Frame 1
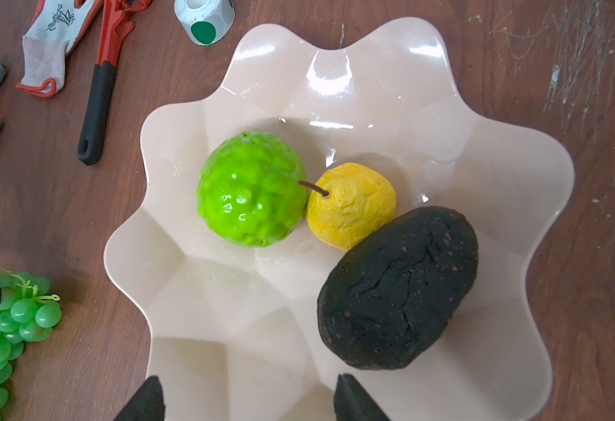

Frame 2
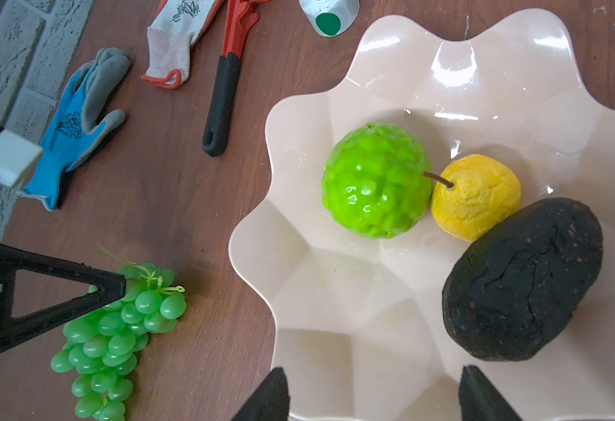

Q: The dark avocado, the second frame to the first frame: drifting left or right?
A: left
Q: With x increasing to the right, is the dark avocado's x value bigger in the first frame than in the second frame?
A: no
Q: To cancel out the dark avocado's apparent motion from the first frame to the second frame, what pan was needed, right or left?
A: right
